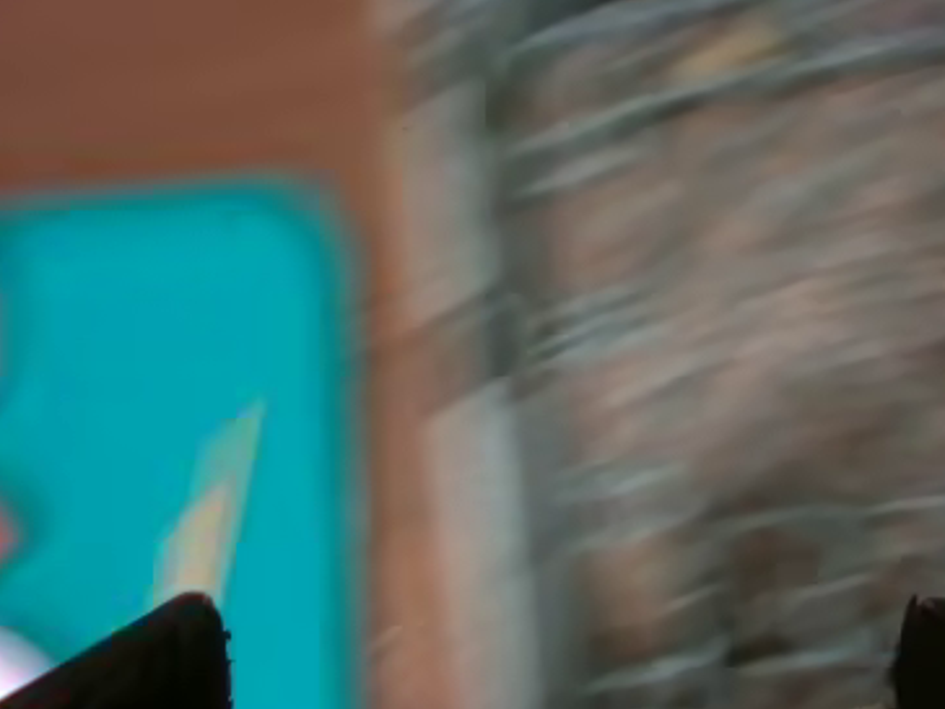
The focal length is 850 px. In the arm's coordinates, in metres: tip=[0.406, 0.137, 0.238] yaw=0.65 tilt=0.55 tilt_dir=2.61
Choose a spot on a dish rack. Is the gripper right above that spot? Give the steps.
Dish rack: at (912, 315)
Going straight down, the gripper lands at: (702, 480)
Offset right in the image ≈ 0.077 m
Offset up in the image ≈ 0.061 m
Image right, in the arm's axes = (cos(yaw), sin(yaw)) = (cos(0.65), sin(0.65)) = (0.796, 0.605)
Image up, in the arm's axes = (-sin(yaw), cos(yaw)) = (-0.605, 0.796)
Move = offset right * image right + offset up * image up = 0.077 * (0.796, 0.605) + 0.061 * (-0.605, 0.796) = (0.024, 0.095) m
Goal = tip + move = (0.406, 0.137) + (0.024, 0.095) = (0.430, 0.232) m
Length of the move = sqrt(0.024^2 + 0.095^2) = 0.098 m
Lined up (within 0.02 m)? 0.098 >= 0.02, so no
